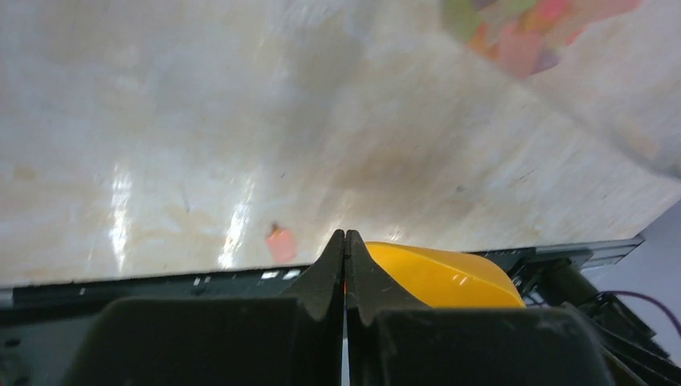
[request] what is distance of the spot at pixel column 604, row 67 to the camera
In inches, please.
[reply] 9.2 inches from the camera.
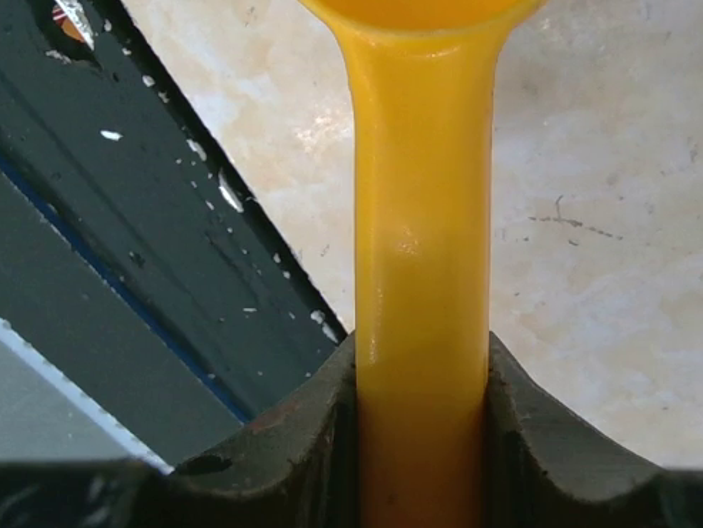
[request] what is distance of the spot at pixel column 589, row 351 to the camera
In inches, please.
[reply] 9.1 inches from the camera.
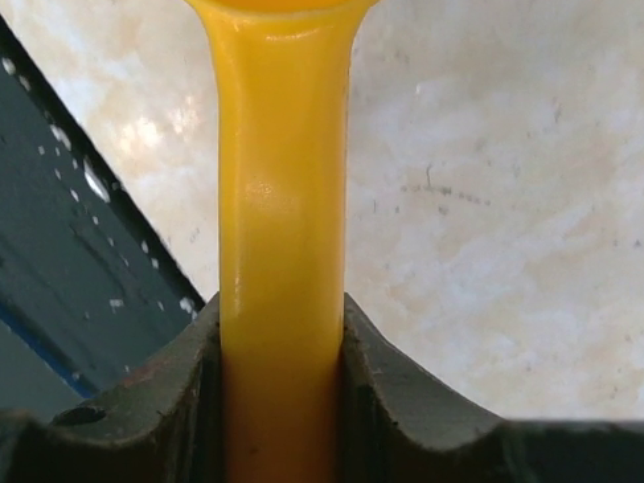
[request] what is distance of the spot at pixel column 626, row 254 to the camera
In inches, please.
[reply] 8.6 inches from the camera.
